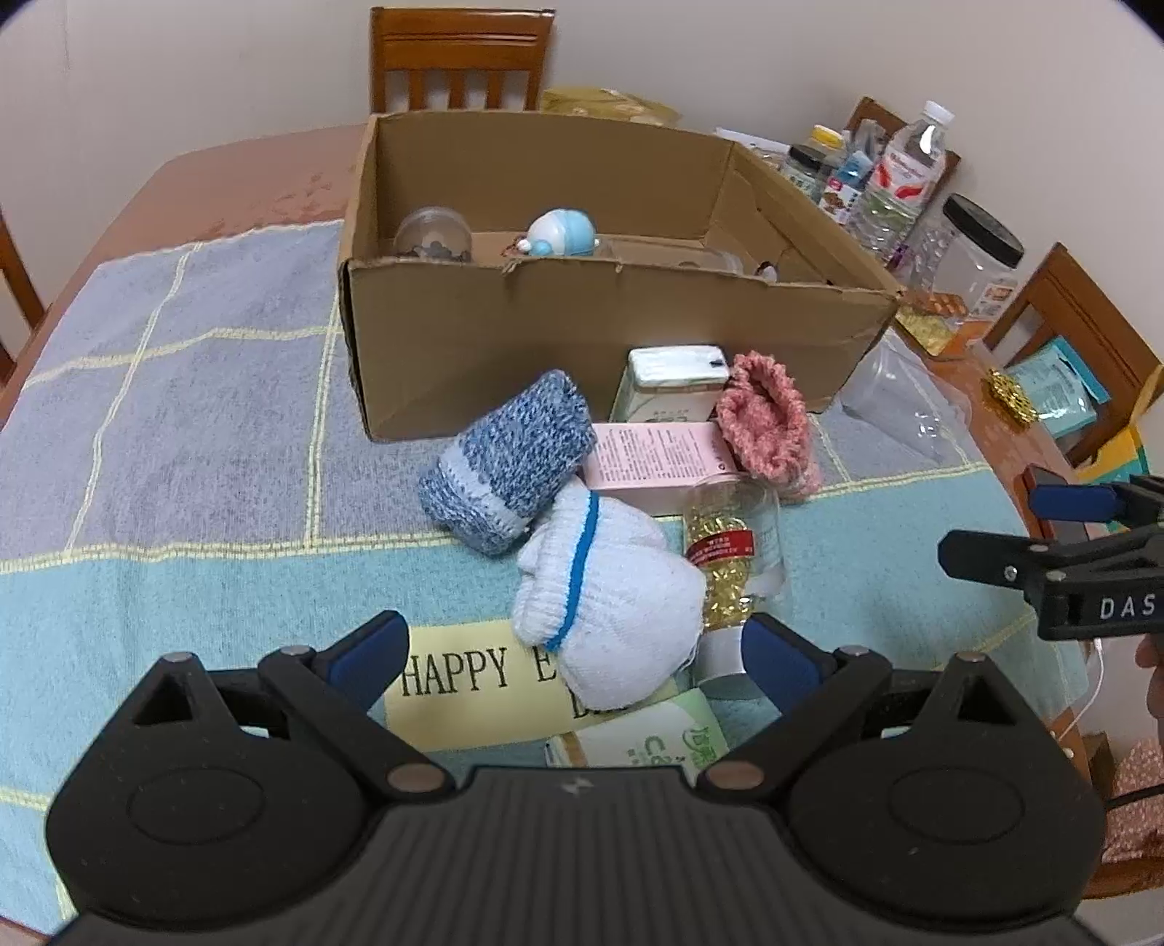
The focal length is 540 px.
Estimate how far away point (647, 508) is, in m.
0.256
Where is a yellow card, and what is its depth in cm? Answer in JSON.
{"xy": [471, 688], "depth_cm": 20.4}
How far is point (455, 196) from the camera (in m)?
0.362
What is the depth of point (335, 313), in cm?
31.5
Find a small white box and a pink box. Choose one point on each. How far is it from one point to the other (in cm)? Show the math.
Small white box: pixel (673, 382), depth ≈ 23.7 cm
Pink box: pixel (640, 464), depth ≈ 24.7 cm
Difference across the image ≈ 3.9 cm
Depth difference = 24.7 - 23.7 = 1.0 cm
Distance = √(difference across the image² + depth difference²) = √(3.9² + 1.0²) = 4.0 cm
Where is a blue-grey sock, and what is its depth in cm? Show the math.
Position in the image: (503, 471)
Opposite edges: (473, 423), (554, 495)
Apparent span = √((554 - 473)² + (495 - 423)²) = 108 px
True span ≈ 4.4 cm
Distance from the camera = focal length × true span / apparent span = 540 × 4.4 / 108 = 22.0 cm
